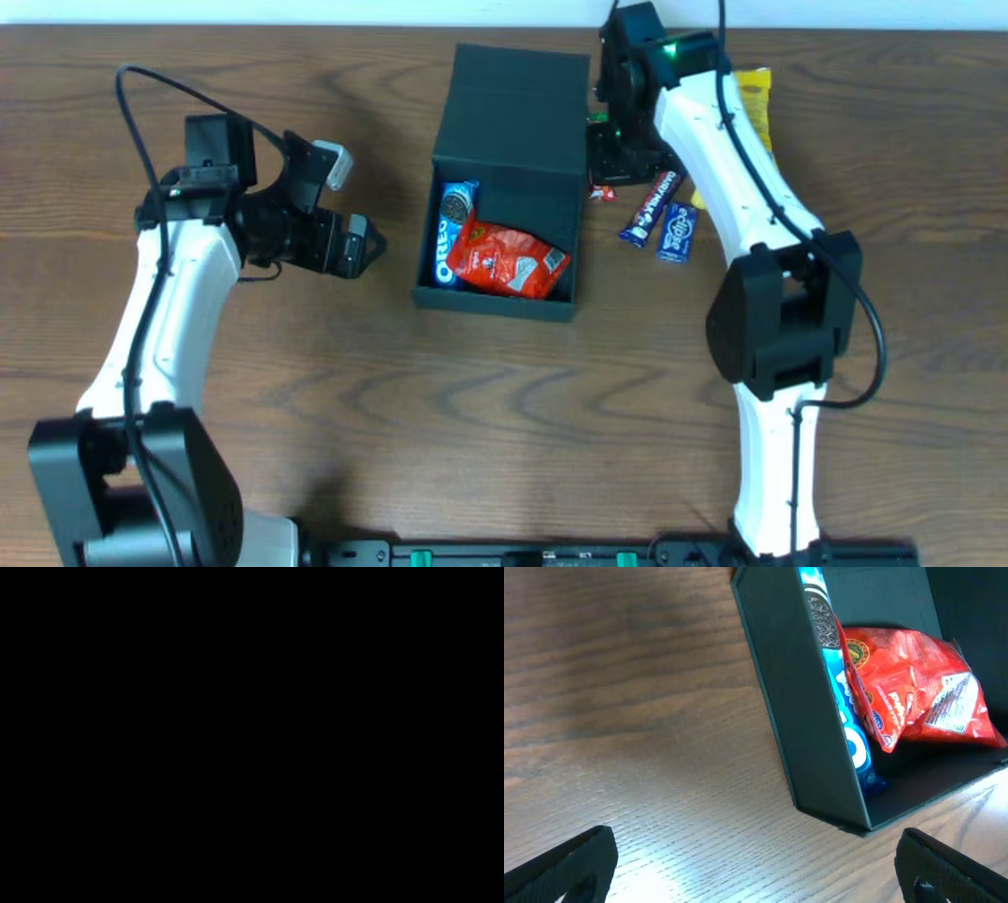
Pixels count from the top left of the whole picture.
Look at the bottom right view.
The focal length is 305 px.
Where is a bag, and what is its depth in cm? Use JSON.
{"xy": [915, 689], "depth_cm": 22.1}
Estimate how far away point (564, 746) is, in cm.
18.8
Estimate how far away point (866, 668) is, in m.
0.22
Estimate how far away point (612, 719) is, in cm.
19.8
